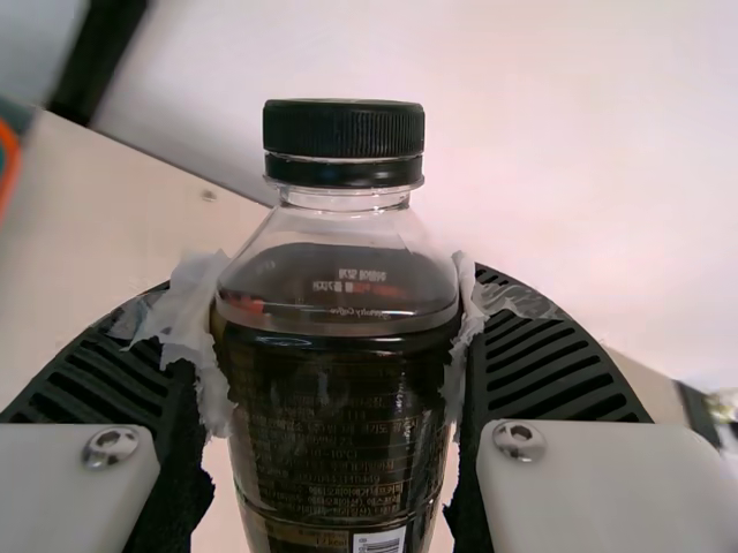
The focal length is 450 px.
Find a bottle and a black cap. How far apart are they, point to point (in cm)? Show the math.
Bottle: pixel (337, 311), depth ≈ 8.8 cm
Black cap: pixel (381, 133), depth ≈ 9.1 cm
Difference in the image plane ≈ 3.7 cm
Depth difference = 9.1 - 8.8 = 0.3 cm
Total distance = sqrt(difference in the image plane^2 + depth difference^2) = sqrt(3.7^2 + 0.3^2) = 3.7 cm
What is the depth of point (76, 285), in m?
0.390
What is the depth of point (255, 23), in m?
0.413
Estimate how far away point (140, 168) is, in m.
0.471
